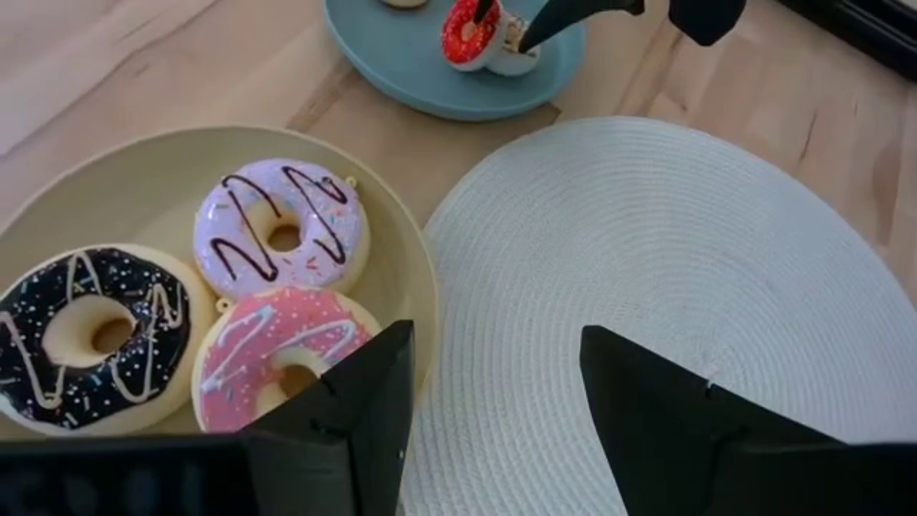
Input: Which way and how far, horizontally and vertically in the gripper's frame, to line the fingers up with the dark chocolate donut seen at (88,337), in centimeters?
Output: The gripper should go 17 centimeters to the left and 4 centimeters down.
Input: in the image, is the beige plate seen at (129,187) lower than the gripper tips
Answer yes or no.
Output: No.
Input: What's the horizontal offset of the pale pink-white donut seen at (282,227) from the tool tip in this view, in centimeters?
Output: Maybe 10 centimeters to the left.
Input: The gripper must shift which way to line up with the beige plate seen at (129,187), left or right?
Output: Left for the beige plate seen at (129,187).
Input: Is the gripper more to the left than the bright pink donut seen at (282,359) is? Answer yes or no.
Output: No
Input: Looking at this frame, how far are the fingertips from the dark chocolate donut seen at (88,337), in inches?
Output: Something like 8 inches.
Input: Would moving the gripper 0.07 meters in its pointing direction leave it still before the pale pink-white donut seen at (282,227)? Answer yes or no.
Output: Yes
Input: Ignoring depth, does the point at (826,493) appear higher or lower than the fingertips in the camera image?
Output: The point at (826,493) is lower in the camera image.
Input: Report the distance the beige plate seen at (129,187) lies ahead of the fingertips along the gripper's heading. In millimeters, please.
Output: I'd say 139 millimeters.
